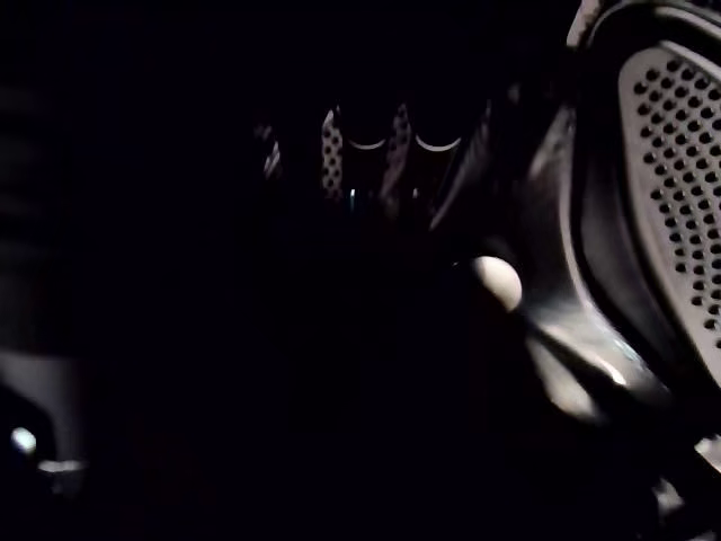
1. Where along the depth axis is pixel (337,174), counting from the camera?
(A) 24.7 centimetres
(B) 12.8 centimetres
B
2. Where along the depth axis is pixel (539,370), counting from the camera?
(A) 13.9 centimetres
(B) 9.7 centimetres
A
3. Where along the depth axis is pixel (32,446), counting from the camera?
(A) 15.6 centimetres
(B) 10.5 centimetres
B
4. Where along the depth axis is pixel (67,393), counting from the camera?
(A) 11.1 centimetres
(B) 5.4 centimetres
A
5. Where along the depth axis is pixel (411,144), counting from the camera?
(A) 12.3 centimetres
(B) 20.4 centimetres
A
